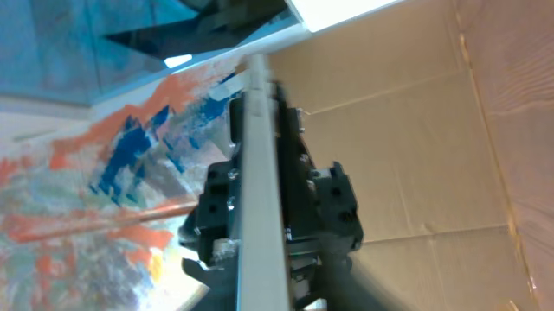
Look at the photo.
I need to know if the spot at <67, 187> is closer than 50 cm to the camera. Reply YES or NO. NO
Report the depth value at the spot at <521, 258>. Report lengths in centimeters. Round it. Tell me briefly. I'd say 63 cm.
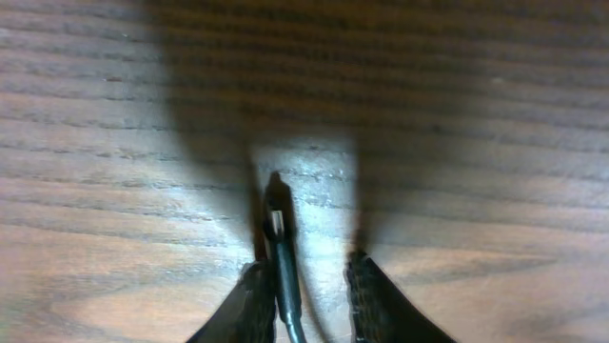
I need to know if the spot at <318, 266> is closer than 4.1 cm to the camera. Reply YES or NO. NO
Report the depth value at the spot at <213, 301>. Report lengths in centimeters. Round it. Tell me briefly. I'd say 11 cm.
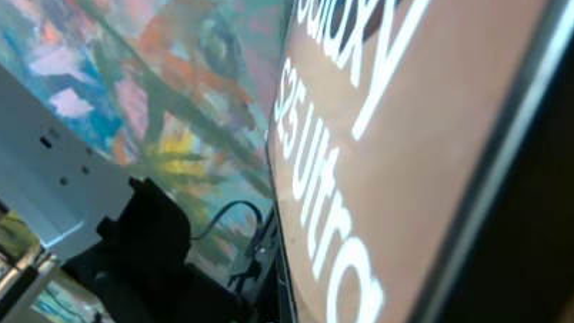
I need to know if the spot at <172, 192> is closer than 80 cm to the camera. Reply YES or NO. NO
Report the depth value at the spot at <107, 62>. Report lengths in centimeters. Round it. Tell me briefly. I'd say 110 cm.
